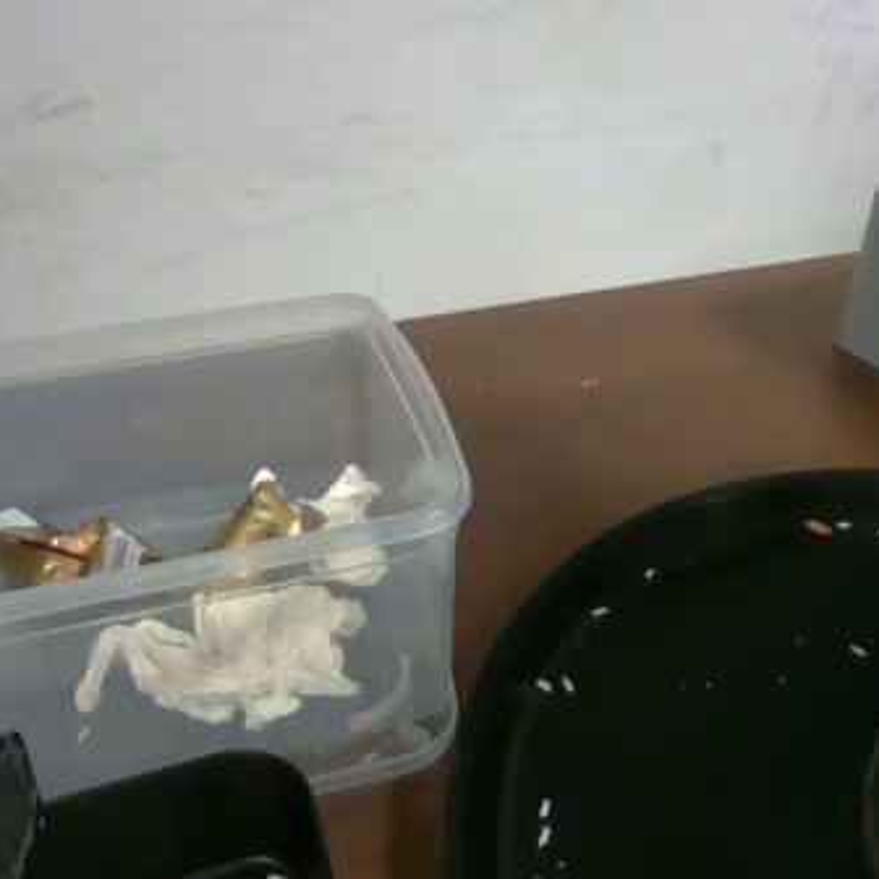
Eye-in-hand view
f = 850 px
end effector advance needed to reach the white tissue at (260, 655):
147 mm
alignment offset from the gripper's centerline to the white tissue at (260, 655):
62 mm to the left, then 99 mm down
